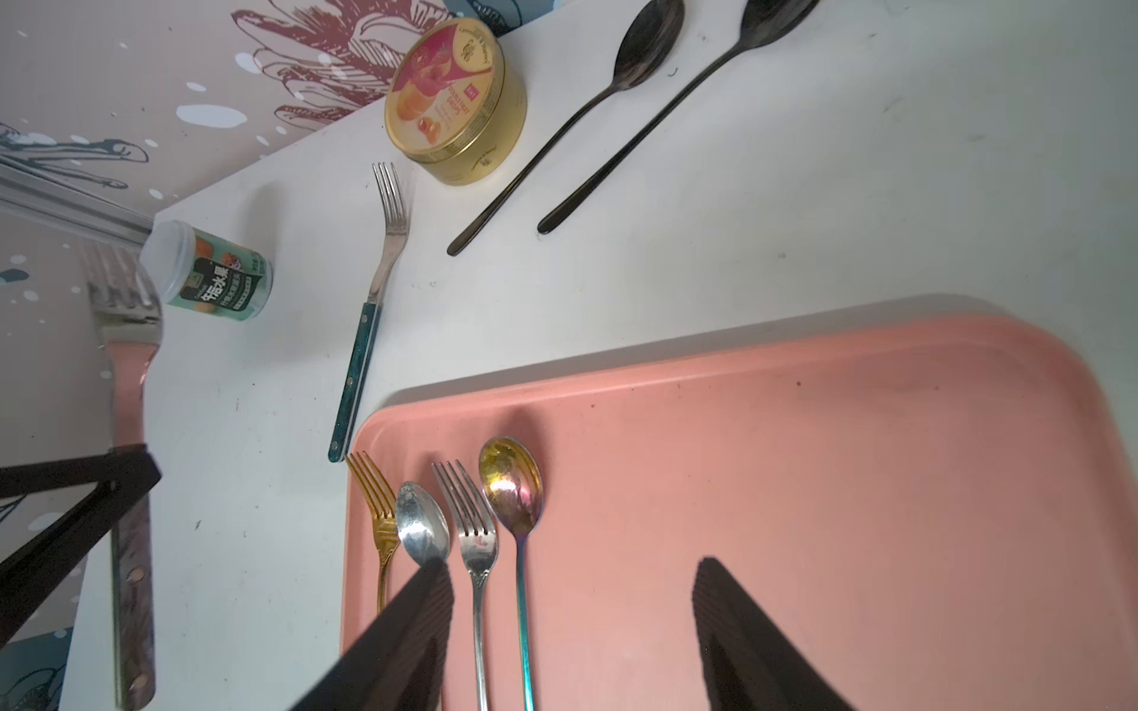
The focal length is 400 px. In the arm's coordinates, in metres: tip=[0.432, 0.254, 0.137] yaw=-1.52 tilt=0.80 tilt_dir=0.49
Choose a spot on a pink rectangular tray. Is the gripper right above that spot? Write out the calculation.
Pink rectangular tray: pixel (898, 470)
Going straight down, the gripper lands at: (666, 515)
Error right in the picture ≈ 0.100 m
Error up in the picture ≈ 0.023 m
Picture right, in the arm's axes = (cos(yaw), sin(yaw)) = (cos(-1.52), sin(-1.52)) = (0.051, -0.999)
Picture up, in the arm's axes = (-sin(yaw), cos(yaw)) = (0.999, 0.051)
Move = error right * picture right + error up * picture up = 0.100 * (0.051, -0.999) + 0.023 * (0.999, 0.051) = (0.028, -0.099) m
New position = tip + move = (0.432, 0.254) + (0.028, -0.099) = (0.460, 0.155) m
Length of the move = sqrt(0.028^2 + (-0.099)^2) = 0.103 m
Lined up (within 0.02 m)? 0.103 >= 0.02, so no
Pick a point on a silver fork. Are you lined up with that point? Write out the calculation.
Silver fork: pixel (468, 505)
Going straight down, the gripper lands at: (666, 515)
Error right in the picture ≈ -0.117 m
Error up in the picture ≈ 0.000 m
Picture right, in the arm's axes = (cos(yaw), sin(yaw)) = (cos(-1.52), sin(-1.52)) = (0.051, -0.999)
Picture up, in the arm's axes = (-sin(yaw), cos(yaw)) = (0.999, 0.051)
Move = error right * picture right + error up * picture up = -0.117 * (0.051, -0.999) + 0.000 * (0.999, 0.051) = (-0.006, 0.117) m
New position = tip + move = (0.432, 0.254) + (-0.006, 0.117) = (0.426, 0.371) m
Length of the move = sqrt((-0.006)^2 + 0.117^2) = 0.117 m
Lined up (within 0.02 m)? 0.117 >= 0.02, so no
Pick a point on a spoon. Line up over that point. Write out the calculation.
Spoon: pixel (649, 38)
Going straight down, the gripper lands at: (666, 515)
Error right in the picture ≈ 0.006 m (as if seen from straight overhead; perspective puts the point's pixel left of the landing spot)
Error up in the picture ≈ 0.266 m
Picture right, in the arm's axes = (cos(yaw), sin(yaw)) = (cos(-1.52), sin(-1.52)) = (0.051, -0.999)
Picture up, in the arm's axes = (-sin(yaw), cos(yaw)) = (0.999, 0.051)
Move = error right * picture right + error up * picture up = 0.006 * (0.051, -0.999) + 0.266 * (0.999, 0.051) = (0.266, 0.008) m
New position = tip + move = (0.432, 0.254) + (0.266, 0.008) = (0.698, 0.262) m
Length of the move = sqrt(0.266^2 + 0.008^2) = 0.266 m
Already lined up (within 0.02 m)? 0.266 >= 0.02, so no
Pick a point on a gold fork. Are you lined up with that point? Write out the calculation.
Gold fork: pixel (377, 490)
Going straight down, the gripper lands at: (666, 515)
Error right in the picture ≈ -0.189 m
Error up in the picture ≈ 0.005 m
Picture right, in the arm's axes = (cos(yaw), sin(yaw)) = (cos(-1.52), sin(-1.52)) = (0.051, -0.999)
Picture up, in the arm's axes = (-sin(yaw), cos(yaw)) = (0.999, 0.051)
Move = error right * picture right + error up * picture up = -0.189 * (0.051, -0.999) + 0.005 * (0.999, 0.051) = (-0.005, 0.189) m
New position = tip + move = (0.432, 0.254) + (-0.005, 0.189) = (0.427, 0.443) m
Length of the move = sqrt((-0.005)^2 + 0.189^2) = 0.189 m
Lined up (within 0.02 m)? 0.189 >= 0.02, so no
